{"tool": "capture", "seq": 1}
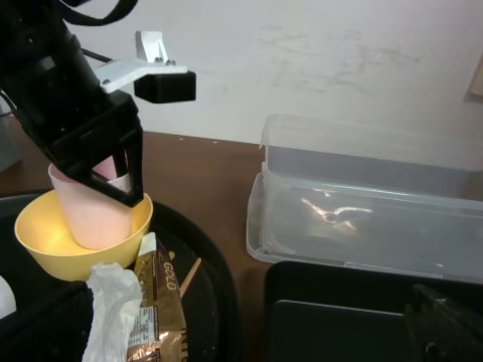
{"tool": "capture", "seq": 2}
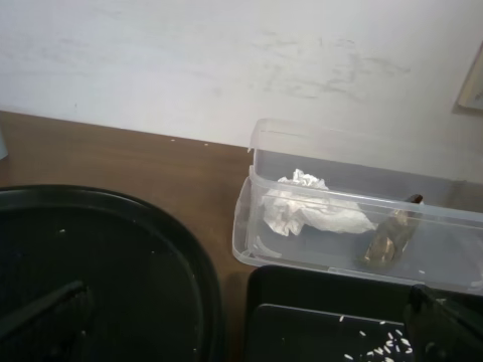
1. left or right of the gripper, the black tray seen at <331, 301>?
right
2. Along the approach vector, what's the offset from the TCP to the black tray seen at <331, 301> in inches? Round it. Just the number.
6
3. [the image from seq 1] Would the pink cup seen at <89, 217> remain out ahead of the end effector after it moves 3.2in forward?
yes
